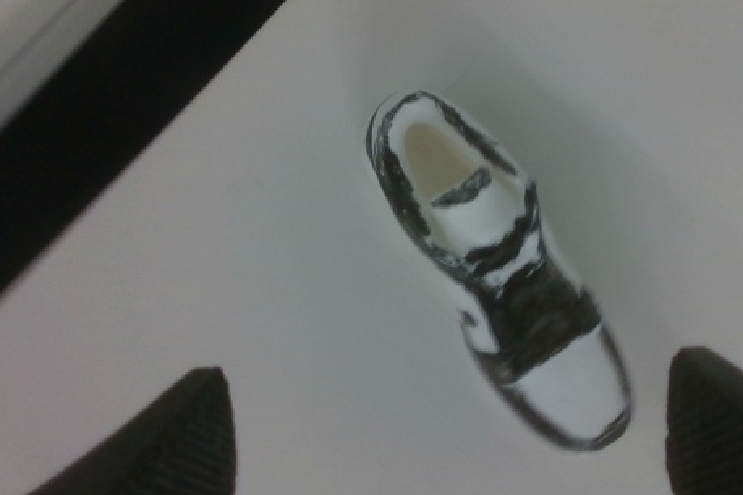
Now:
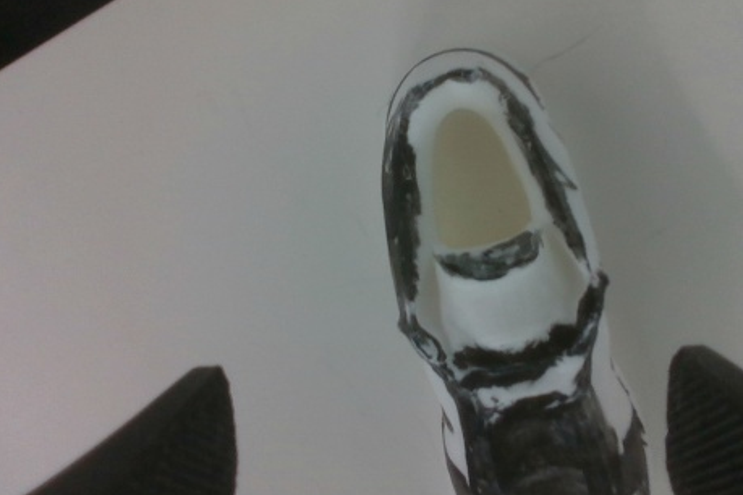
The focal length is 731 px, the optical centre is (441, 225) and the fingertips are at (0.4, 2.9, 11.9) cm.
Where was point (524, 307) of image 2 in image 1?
[494, 214]
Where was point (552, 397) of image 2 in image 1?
[528, 267]
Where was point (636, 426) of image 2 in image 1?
[585, 288]
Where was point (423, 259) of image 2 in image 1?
[424, 212]
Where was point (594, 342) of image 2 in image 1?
[540, 224]
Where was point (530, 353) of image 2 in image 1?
[506, 241]
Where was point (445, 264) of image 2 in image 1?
[442, 202]
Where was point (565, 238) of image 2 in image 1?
[502, 169]
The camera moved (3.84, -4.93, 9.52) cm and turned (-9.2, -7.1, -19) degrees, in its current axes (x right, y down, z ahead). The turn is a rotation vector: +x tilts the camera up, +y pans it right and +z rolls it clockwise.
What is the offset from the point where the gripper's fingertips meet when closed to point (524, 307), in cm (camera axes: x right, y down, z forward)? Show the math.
In image 1: (494, 214)
Lens distortion: small
Without the rotation = (494, 214) rotated by (9.2, 7.1, 19) degrees = (607, 130)
Disparity in y = 130 - 307 = -177 px
Pixels from centre = 130 - 225 = -95 px
Depth = (focal length * move down - pixels from centre * move ahead) / disparity = (731 * (-4.93) - (-95) * 9.52) / (-177) = (-3603.83 - (-904.4)) / (-177) = -2699.43 / (-177) = 15.3 cm
Right of the camera = (x - centre x) * depth / focal length = (524 - 441) * 15.3 / 731 = 1.7 cm
Down from the camera = (y - centre y) * depth / focal length = (307 - 225) * 15.3 / 731 = 1.7 cm
From the fingertips = (right, down, depth) - fingertips = (1.7, 1.7, 15.3) - (0.4, 2.9, 11.9) = (1.3, -1.2, 3.4) cm
Between the fingers? no
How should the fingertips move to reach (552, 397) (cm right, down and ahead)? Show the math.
In image 1: (528, 267)
Lens distortion: small
Without the rotation = (528, 267) rotated by (9.2, 7.1, 19) degrees = (621, 193)
Disparity in y = 193 - 397 = -204 px
Pixels from centre = 193 - 225 = -32 px
Depth = (focal length * move down - pixels from centre * move ahead) / disparity = (731 * (-4.93) - (-32) * 9.52) / (-204) = (-3603.83 - (-304.64)) / (-204) = -3299.19 / (-204) = 16.2 cm
Right of the camera = (x - centre x) * depth / focal length = (552 - 441) * 16.2 / 731 = 2.5 cm
Down from the camera = (y - centre y) * depth / focal length = (397 - 225) * 16.2 / 731 = 3.8 cm
From the fingertips = (right, down, depth) - fingertips = (2.5, 3.8, 16.2) - (0.4, 2.9, 11.9) = (2.1, 0.9, 4.3) cm
Between the fingers? no
